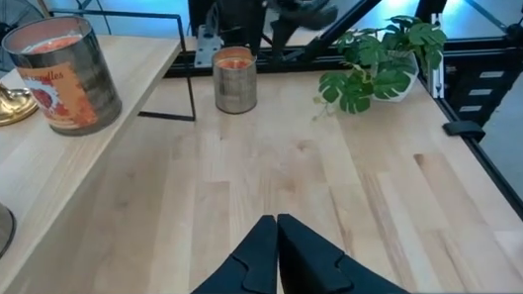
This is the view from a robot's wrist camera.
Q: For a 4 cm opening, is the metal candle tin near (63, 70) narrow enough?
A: No.
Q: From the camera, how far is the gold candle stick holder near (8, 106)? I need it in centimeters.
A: 34.5
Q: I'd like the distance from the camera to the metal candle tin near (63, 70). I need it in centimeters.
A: 27.7
